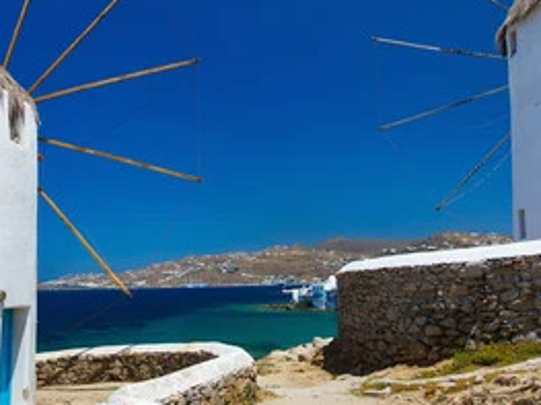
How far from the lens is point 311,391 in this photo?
10.1 metres

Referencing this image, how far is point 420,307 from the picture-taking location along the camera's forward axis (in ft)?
37.7

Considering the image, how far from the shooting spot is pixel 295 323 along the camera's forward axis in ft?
162

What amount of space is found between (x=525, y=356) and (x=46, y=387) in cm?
882

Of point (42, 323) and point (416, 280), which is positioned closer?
point (416, 280)

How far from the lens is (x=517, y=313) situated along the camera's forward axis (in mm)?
10232

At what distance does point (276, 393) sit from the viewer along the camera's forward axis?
10009mm

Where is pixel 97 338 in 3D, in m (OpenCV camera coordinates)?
(-11.45, 8.95, 41.24)

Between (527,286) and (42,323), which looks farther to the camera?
(42,323)

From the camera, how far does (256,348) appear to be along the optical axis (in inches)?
1348

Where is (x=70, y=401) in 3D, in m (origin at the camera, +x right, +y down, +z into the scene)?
(-3.59, 3.57, 11.20)

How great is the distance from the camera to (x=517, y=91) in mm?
15092

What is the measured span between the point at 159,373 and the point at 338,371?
11.9 feet

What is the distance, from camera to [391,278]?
39.9ft

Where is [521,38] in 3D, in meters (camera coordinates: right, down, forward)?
(5.68, -3.76, 14.95)

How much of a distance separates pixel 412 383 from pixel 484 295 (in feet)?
7.39

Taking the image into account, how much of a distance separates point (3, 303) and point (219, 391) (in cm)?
316

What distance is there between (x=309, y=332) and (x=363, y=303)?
2992 cm

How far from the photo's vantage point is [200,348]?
1180cm

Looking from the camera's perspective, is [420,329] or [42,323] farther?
[42,323]

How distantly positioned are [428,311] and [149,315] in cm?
5863
